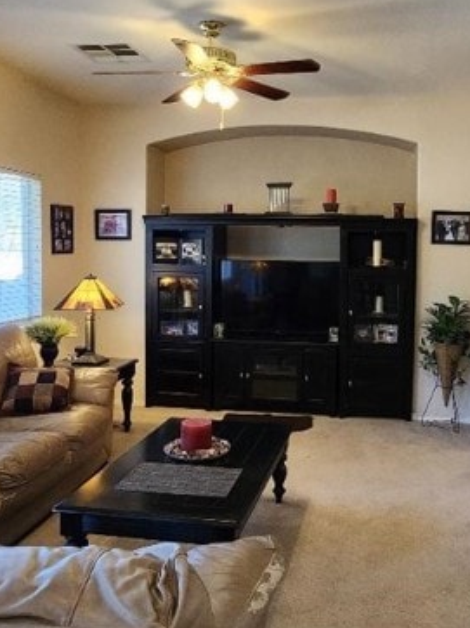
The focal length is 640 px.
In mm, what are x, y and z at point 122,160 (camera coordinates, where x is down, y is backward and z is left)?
(-1426, -5883, 1017)

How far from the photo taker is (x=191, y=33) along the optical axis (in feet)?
12.3

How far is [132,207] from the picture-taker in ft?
19.4

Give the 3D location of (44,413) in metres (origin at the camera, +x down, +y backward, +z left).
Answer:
(0.58, -3.90, 1.11)

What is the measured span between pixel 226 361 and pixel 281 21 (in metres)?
3.09

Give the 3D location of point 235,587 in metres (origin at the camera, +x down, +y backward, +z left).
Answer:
(0.62, -1.48, -0.01)

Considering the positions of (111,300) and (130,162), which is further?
(130,162)

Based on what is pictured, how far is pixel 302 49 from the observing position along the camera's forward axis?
4019 mm

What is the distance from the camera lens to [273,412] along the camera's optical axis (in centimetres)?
564

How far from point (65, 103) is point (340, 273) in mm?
2826

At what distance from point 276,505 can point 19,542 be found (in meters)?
1.36

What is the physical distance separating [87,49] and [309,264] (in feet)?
8.27

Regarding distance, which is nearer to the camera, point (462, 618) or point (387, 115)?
point (462, 618)

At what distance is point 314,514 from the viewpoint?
358 centimetres

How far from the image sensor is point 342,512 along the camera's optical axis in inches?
142

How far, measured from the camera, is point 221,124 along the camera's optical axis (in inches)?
216

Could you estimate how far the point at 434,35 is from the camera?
364cm

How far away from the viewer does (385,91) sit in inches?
198

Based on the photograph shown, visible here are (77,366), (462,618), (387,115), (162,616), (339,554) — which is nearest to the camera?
(162,616)

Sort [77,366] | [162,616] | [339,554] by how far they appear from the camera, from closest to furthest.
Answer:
[162,616], [339,554], [77,366]

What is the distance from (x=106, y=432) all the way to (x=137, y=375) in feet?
6.14

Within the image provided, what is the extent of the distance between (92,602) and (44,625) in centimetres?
8

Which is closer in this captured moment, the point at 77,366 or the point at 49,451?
the point at 49,451
